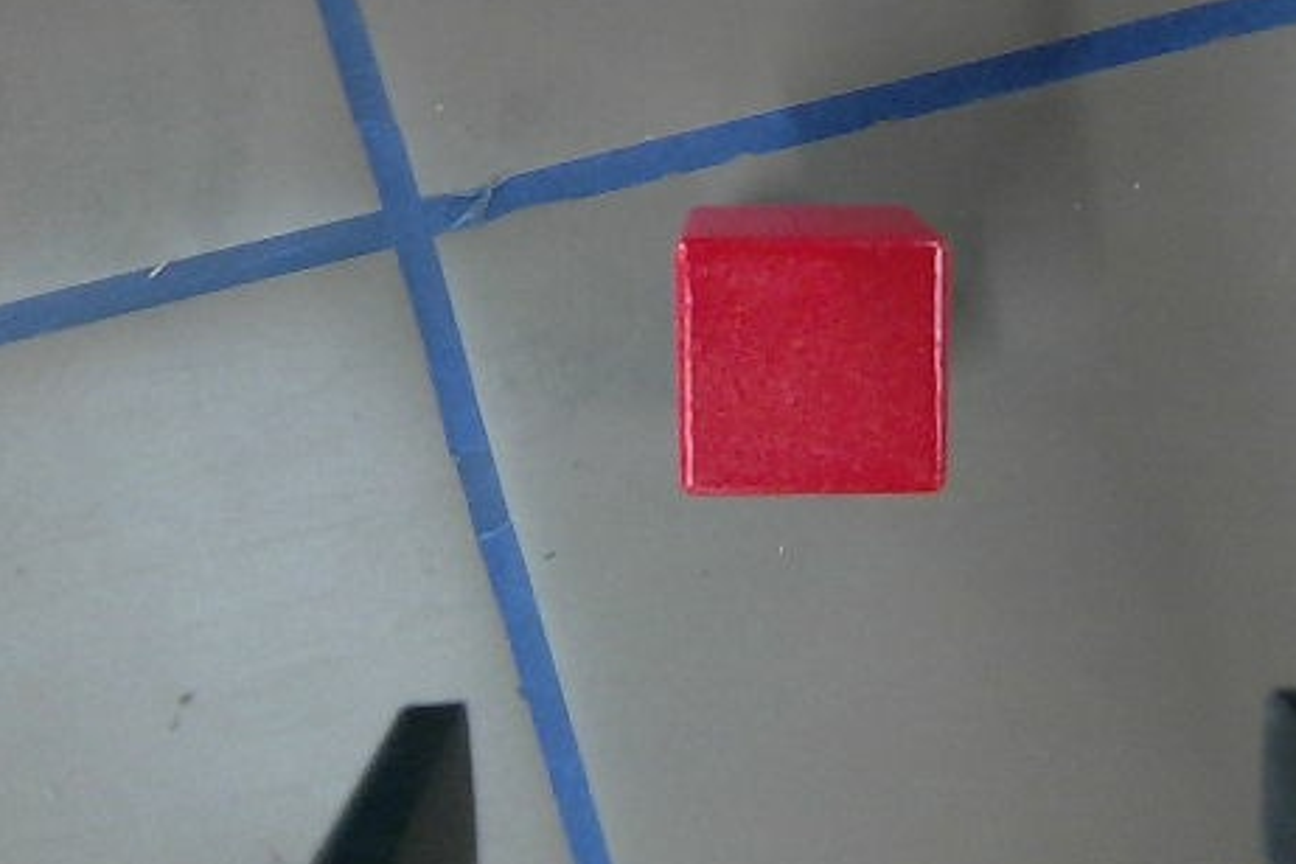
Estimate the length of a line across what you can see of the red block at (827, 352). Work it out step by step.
Actual span ≈ 4.9 cm
Endpoints: (680, 352), (943, 352)
Span in the image = 943 - 680 = 263 px
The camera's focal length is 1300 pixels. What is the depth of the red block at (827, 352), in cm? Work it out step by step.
Distance from the camera = focal length * actual span / span in the image = 1300 * 4.9 / 263 = 24.2 cm
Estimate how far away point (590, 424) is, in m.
0.34
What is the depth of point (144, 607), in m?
0.34
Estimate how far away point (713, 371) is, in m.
0.24
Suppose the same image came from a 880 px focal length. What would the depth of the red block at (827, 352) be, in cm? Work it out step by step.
Distance from the camera = focal length * actual span / span in the image = 880 * 4.9 / 263 = 16.4 cm
